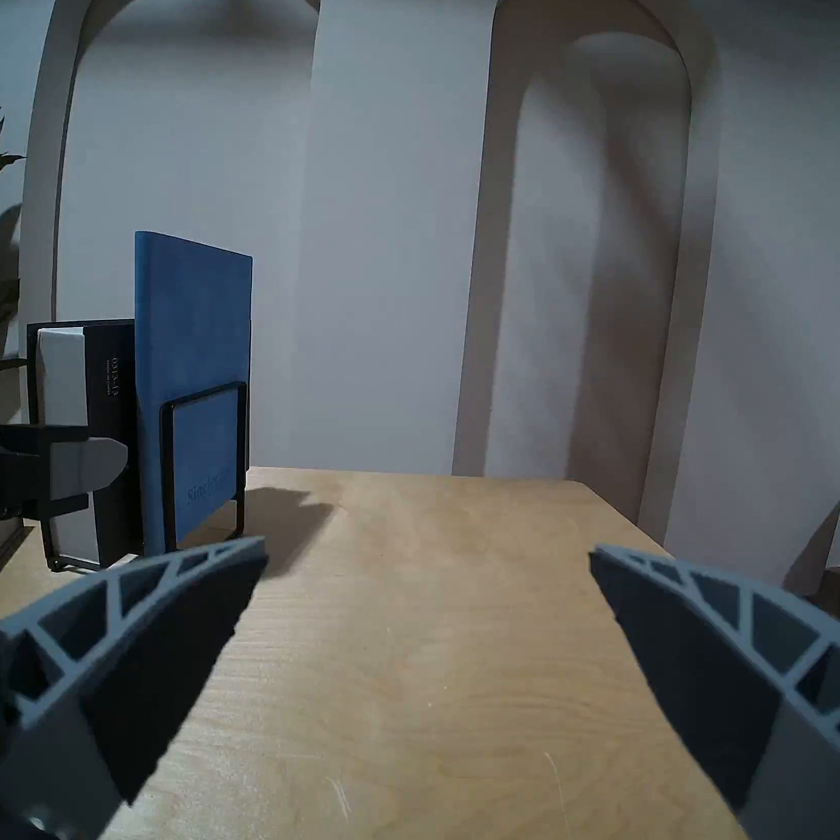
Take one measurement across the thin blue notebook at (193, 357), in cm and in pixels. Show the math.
Actual size ≈ 20.8 cm
Opposite edges: (192, 530), (194, 242)
Apparent size = sqrt((194 - 192)^2 + (530 - 242)^2) = 288 px
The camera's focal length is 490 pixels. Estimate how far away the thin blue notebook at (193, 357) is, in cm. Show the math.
Distance from the camera = focal length * actual size / apparent size = 490 * 20.8 / 288 = 35.4 cm
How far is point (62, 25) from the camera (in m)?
1.163
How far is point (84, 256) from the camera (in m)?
1.426
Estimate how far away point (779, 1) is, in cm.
139.8
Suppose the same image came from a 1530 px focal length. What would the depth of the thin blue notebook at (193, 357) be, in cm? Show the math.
Distance from the camera = focal length * actual size / apparent size = 1530 * 20.8 / 288 = 110.5 cm
